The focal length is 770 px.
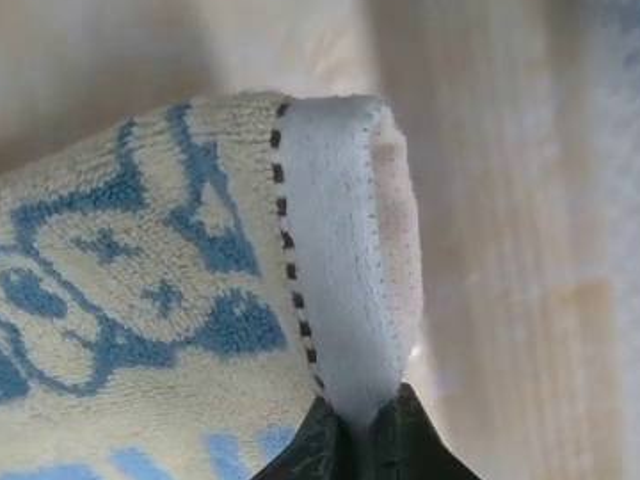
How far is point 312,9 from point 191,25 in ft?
0.100

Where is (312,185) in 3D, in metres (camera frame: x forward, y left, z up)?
(0.121, 0.001, 0.008)

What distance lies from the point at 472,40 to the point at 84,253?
11.5 cm

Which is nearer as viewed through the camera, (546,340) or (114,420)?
(114,420)

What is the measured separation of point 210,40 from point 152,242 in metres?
0.055

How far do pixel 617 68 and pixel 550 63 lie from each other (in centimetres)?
2.2

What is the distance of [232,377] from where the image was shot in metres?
0.187

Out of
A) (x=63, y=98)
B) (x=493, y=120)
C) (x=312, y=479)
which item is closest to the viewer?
(x=312, y=479)

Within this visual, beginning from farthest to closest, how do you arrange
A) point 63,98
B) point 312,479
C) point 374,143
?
point 63,98
point 374,143
point 312,479

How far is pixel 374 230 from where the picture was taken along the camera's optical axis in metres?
0.121

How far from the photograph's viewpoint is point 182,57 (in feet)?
0.648

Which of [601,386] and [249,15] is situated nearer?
[249,15]

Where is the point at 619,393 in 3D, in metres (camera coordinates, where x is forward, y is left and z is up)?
(0.249, -0.102, -0.052)

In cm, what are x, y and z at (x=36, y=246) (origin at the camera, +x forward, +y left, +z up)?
(18.8, 6.6, -0.2)

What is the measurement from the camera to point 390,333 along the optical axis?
12.6 centimetres

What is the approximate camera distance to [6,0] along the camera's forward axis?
18.7 centimetres

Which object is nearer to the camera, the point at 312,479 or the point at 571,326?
the point at 312,479

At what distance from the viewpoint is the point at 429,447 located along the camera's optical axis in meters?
0.104

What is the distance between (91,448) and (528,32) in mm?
164

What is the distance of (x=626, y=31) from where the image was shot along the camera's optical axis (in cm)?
21.7

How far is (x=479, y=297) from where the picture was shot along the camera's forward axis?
23.0cm

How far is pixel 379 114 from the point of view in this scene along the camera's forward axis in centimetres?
12.2

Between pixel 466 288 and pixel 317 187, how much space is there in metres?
0.118
